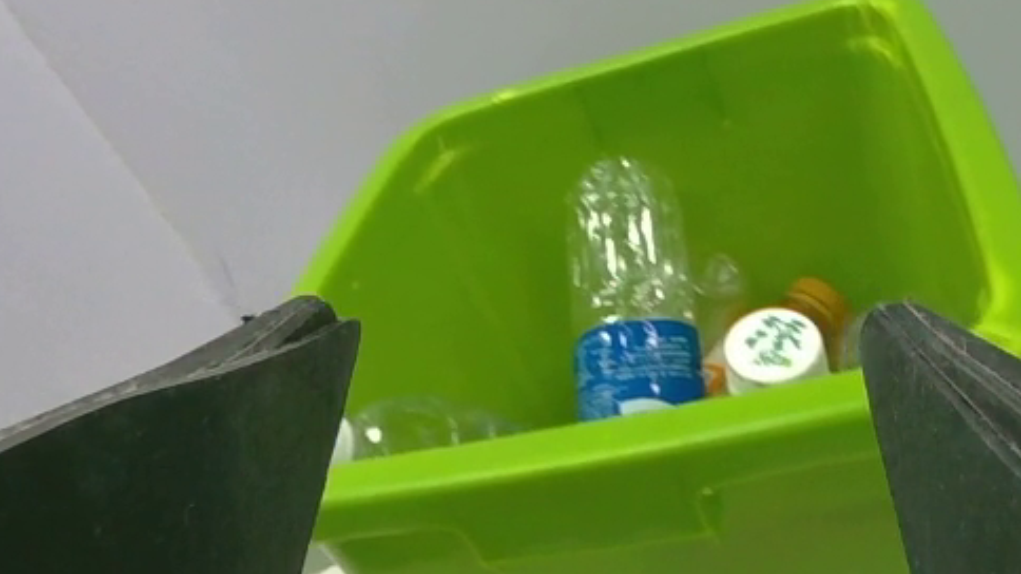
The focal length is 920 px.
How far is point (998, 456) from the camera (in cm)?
9.8
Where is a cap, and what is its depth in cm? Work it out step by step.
Location: (775, 349)
Edge pixels: (726, 357), (819, 334)
Size in the image = √((819 - 726)² + (357 - 334)²) = 96 px
Physical size ≈ 2.8 cm
Depth = focal length × physical size / size in the image = 920 × 2.8 / 96 = 26.8 cm
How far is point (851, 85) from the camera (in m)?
0.49
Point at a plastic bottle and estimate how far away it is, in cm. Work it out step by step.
Location: (638, 359)
Edge pixels: (572, 290), (690, 284)
Size in the image = √((690 - 572)² + (290 - 284)²) = 118 px
Physical size ≈ 6.1 cm
Depth = focal length × physical size / size in the image = 920 × 6.1 / 118 = 47.6 cm
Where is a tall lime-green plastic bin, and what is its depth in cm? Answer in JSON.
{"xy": [638, 564], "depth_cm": 30.7}
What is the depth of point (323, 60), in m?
0.79
